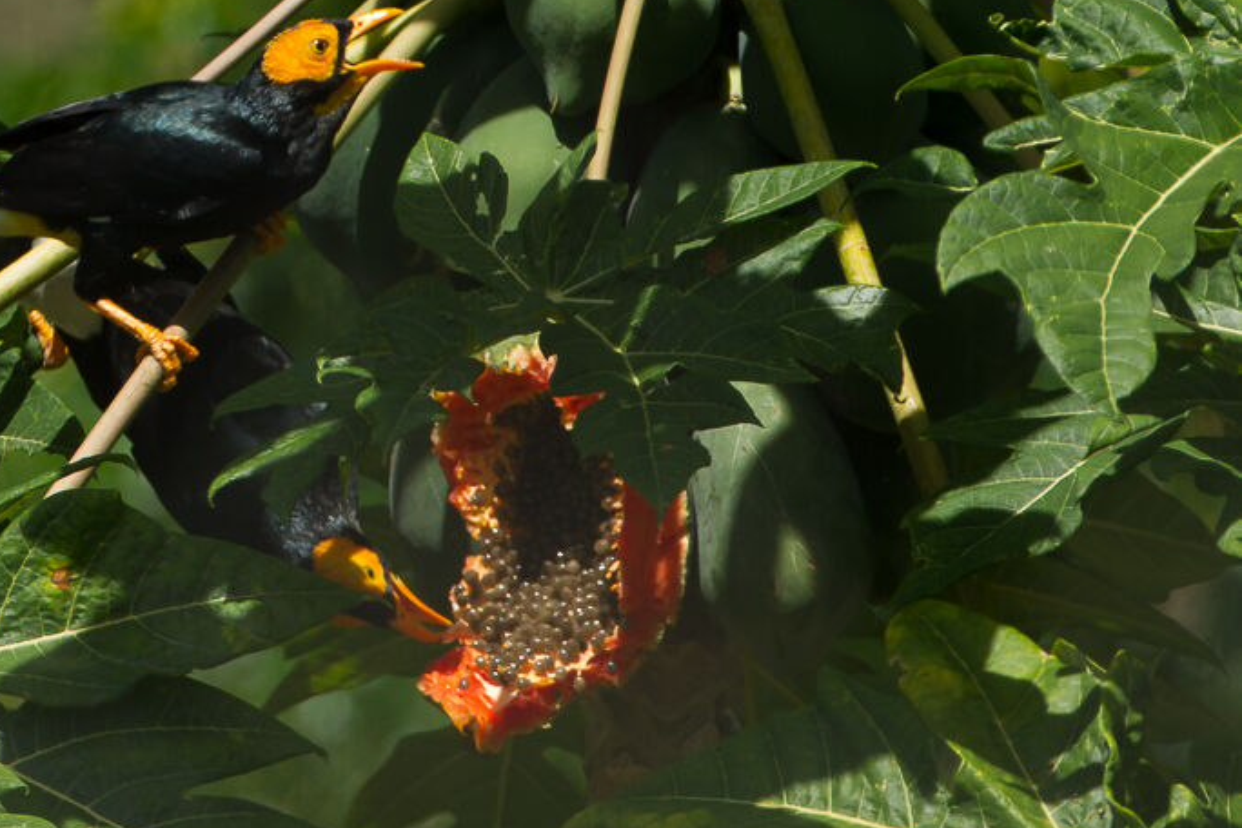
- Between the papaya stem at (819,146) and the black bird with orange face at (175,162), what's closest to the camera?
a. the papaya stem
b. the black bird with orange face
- a
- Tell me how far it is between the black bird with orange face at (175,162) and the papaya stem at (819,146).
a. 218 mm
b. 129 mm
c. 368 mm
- c
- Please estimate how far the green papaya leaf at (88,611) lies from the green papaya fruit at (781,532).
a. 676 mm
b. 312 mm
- b
